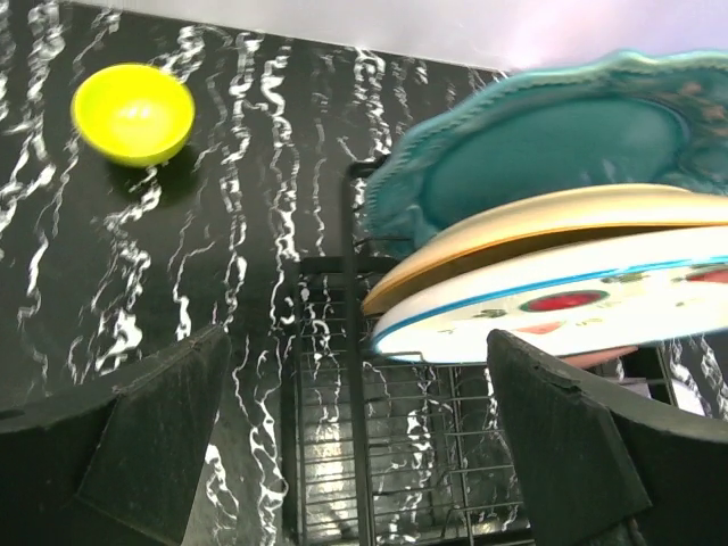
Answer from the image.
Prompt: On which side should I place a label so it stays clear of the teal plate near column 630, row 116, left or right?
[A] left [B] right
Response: A

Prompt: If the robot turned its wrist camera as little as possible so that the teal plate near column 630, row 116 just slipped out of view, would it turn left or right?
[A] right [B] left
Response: B

